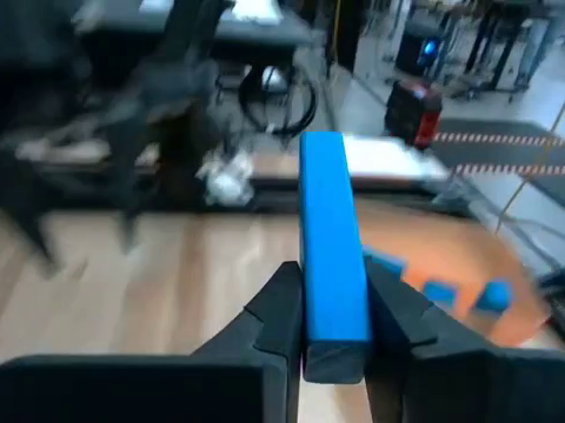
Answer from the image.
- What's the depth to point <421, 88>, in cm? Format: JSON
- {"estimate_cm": 277.2}
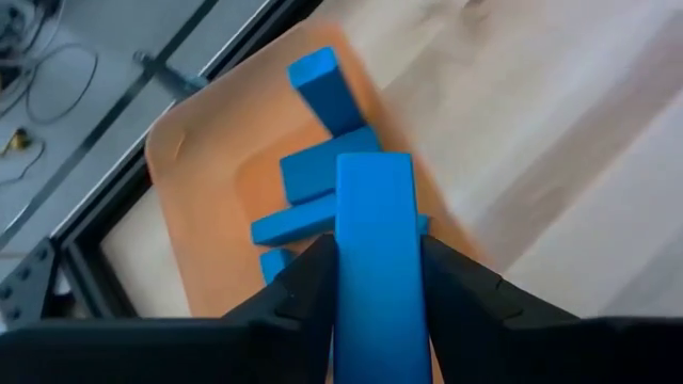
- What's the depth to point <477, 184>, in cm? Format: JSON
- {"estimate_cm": 20.4}
